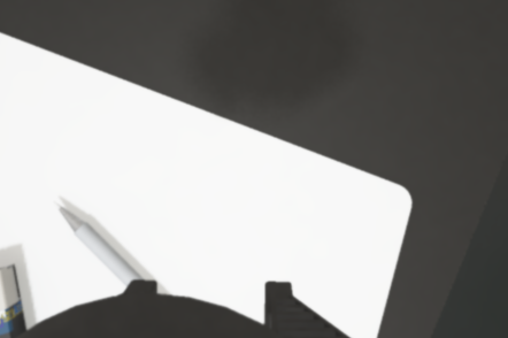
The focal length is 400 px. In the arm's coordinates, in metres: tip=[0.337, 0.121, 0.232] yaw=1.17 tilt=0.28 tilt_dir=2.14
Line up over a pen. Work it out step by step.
Pen: pixel (99, 247)
Spot straight below the gripper: (206, 242)
Offset right in the image: about -0.069 m
Offset up in the image: about -0.001 m
Image right, in the arm's axes = (cos(yaw), sin(yaw)) = (cos(1.17), sin(1.17)) = (0.390, 0.921)
Image up, in the arm's axes = (-sin(yaw), cos(yaw)) = (-0.921, 0.390)
Move = offset right * image right + offset up * image up = -0.069 * (0.390, 0.921) + (-0.001) * (-0.921, 0.390) = (-0.026, -0.064) m
New position = tip + move = (0.337, 0.121) + (-0.026, -0.064) = (0.311, 0.057) m
Distance to move = sqrt((-0.026)^2 + (-0.064)^2) = 0.069 m
Lined up to begin with (within 0.02 m)? 0.069 >= 0.02, so no
